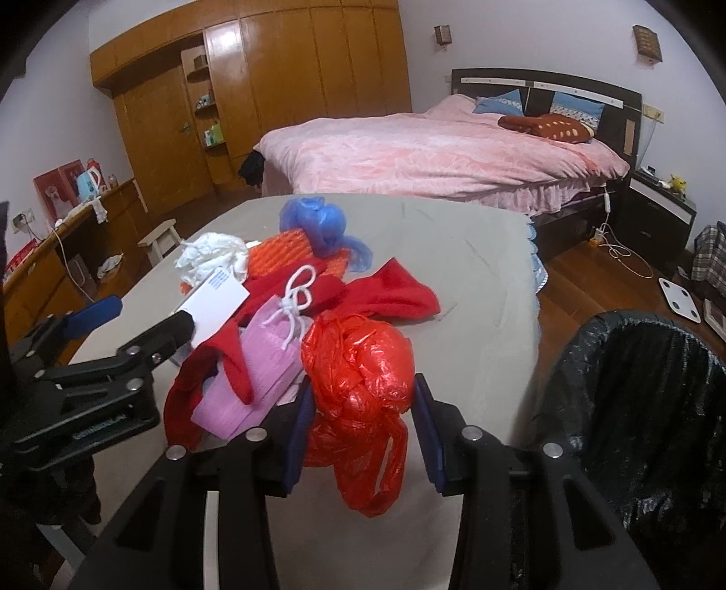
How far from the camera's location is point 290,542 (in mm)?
105

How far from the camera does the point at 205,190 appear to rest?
2.97 m

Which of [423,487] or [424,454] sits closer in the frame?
[424,454]

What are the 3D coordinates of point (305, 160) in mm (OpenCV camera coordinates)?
(-153, -363, 680)

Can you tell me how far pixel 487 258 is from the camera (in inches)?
11.26

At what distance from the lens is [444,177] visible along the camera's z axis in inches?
26.21

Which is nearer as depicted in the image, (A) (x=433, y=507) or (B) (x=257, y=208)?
(A) (x=433, y=507)

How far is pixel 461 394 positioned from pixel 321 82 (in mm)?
3379

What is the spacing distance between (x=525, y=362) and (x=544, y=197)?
38.54 inches

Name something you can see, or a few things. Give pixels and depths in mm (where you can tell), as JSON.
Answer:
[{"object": "crumpled red plastic bag", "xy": [359, 368], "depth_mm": 107}, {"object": "beige table", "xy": [477, 291], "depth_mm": 247}, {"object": "black bag", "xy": [645, 409]}, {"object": "white scale", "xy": [681, 295]}, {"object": "pink bed", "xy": [431, 150], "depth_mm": 698}, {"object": "pink bag", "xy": [259, 377], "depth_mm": 141}]

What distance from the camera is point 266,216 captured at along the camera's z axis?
0.47 m

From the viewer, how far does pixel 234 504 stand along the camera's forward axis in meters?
0.04

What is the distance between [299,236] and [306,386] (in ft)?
0.52

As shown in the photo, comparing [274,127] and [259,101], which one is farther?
[274,127]

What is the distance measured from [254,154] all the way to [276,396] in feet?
6.10

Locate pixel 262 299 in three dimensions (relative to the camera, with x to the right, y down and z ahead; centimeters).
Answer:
(-6.5, 0.3, 17.2)

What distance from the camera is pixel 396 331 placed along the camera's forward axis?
120 mm

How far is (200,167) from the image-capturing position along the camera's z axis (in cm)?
277.4
